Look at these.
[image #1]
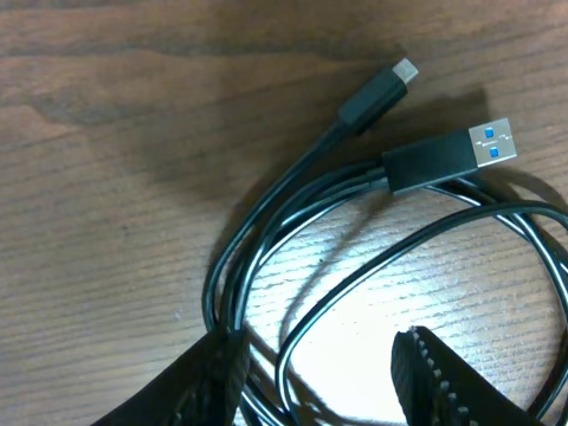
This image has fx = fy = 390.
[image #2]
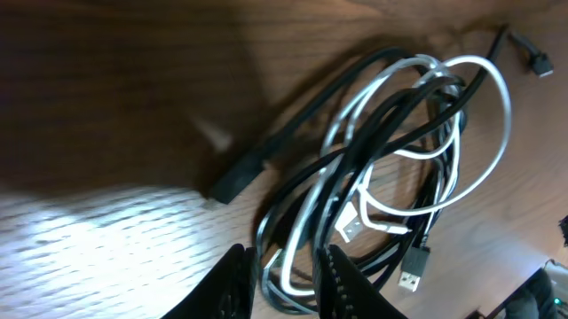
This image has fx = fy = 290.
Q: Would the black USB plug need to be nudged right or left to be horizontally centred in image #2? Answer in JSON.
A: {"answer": "left"}
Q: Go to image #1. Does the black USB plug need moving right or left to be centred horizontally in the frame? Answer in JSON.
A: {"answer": "left"}
